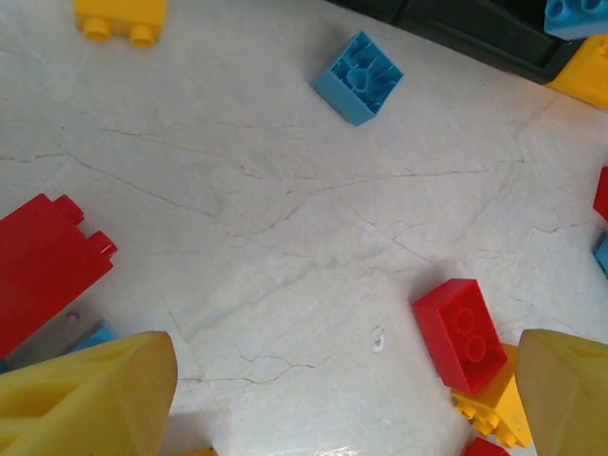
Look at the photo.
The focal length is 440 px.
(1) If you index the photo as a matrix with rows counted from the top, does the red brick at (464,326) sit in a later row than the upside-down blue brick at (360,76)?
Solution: yes
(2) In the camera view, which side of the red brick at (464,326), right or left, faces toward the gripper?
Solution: left
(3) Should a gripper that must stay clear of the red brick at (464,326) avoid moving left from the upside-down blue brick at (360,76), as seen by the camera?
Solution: no
